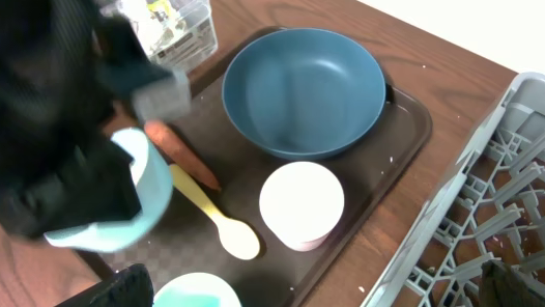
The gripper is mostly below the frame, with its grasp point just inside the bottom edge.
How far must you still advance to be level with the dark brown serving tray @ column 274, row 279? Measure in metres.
0.201 metres
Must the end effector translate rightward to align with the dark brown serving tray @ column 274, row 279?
Nope
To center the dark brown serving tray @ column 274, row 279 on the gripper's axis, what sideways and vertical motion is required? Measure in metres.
Left: 0.038 metres, down: 0.182 metres
